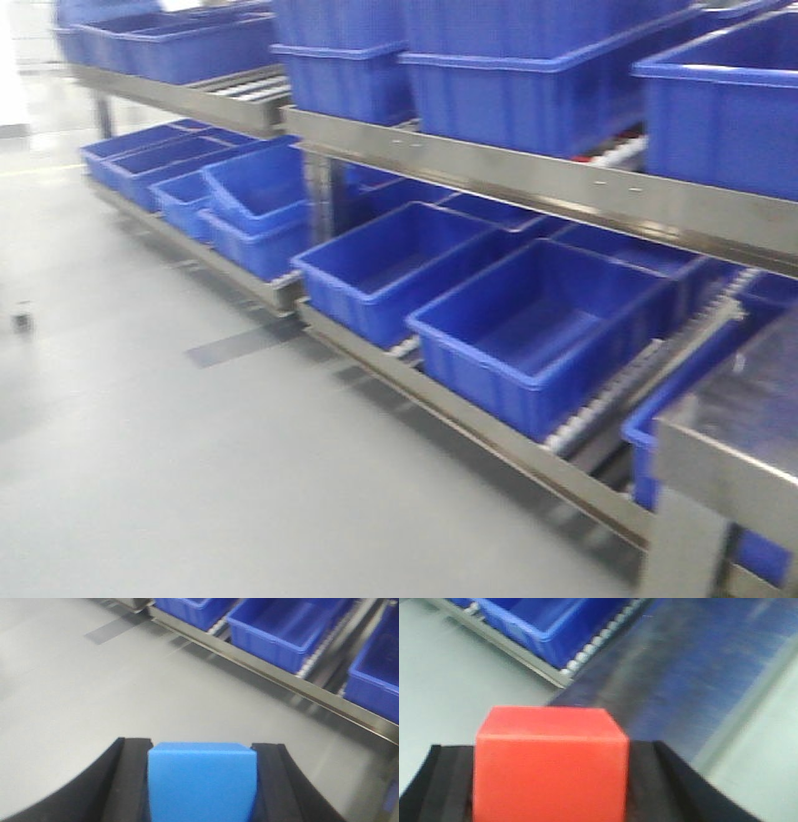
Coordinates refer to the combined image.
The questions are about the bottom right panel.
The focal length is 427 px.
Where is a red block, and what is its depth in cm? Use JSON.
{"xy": [551, 796], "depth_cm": 9.6}
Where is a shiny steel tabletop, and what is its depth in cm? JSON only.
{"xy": [702, 653], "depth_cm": 42.4}
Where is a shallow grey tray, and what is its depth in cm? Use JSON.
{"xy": [780, 722], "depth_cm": 37.1}
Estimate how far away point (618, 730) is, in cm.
10.2
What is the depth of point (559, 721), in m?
0.105
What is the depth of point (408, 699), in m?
1.434
